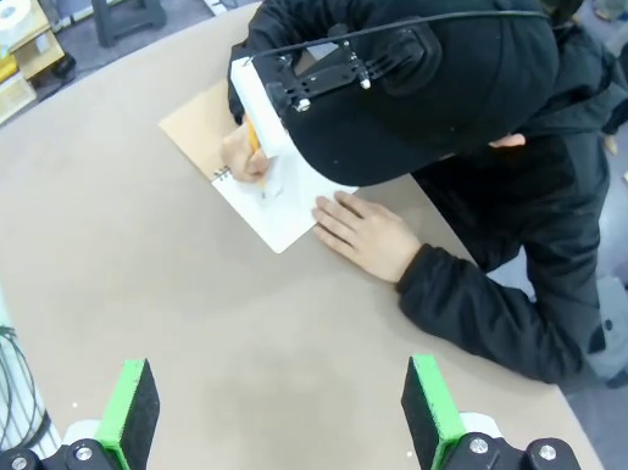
Between the surface at (395, 229) and the surface at (572, 191), the more distant from the lens is the surface at (395, 229).
Along the camera's viewing axis, the surface at (0, 52) is 141.8 cm out.
The scene depth at the surface at (215, 208) is 59.0 cm.
From the viewpoint of this photo, the surface at (154, 281) is 54.7 cm away.
In this image, the depth of the surface at (577, 358) is roughly 47.6 cm.
